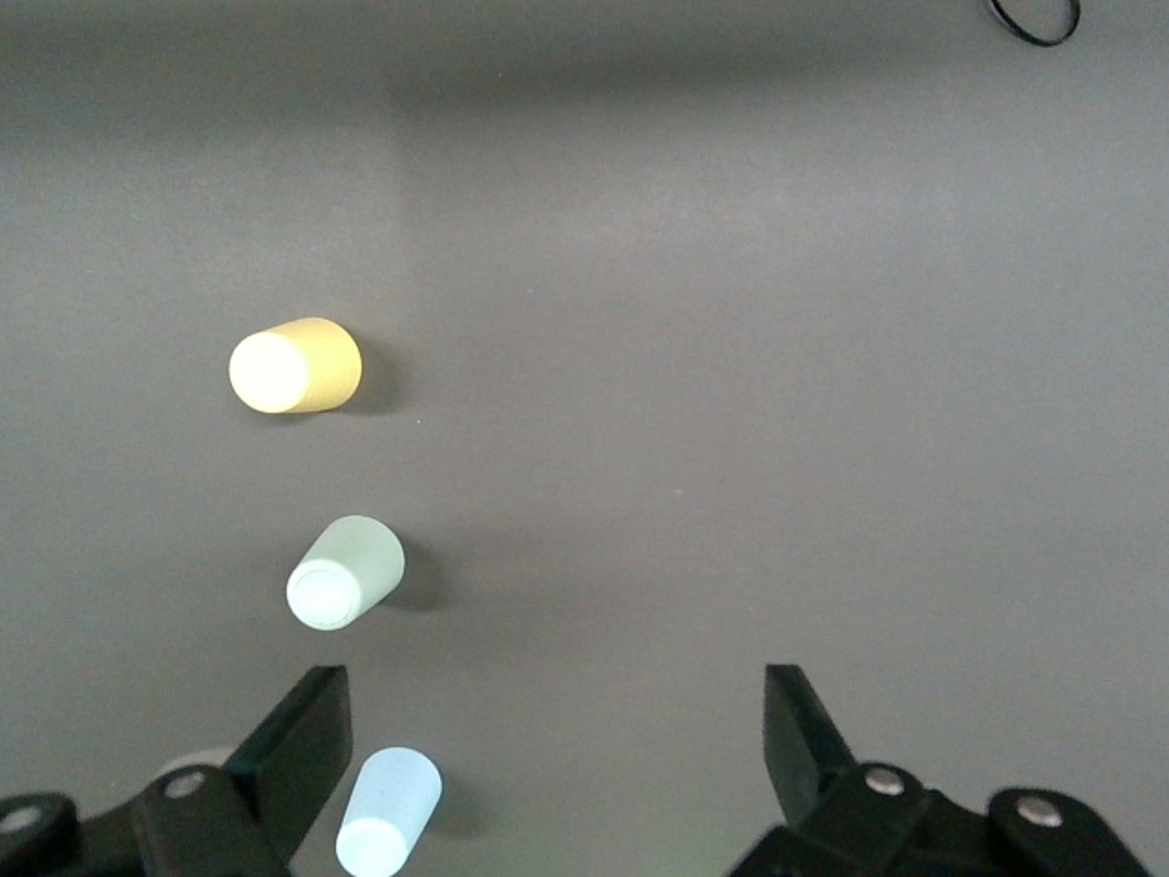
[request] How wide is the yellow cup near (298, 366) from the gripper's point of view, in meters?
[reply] 0.100 m
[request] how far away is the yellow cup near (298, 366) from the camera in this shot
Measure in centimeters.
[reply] 49.4 cm
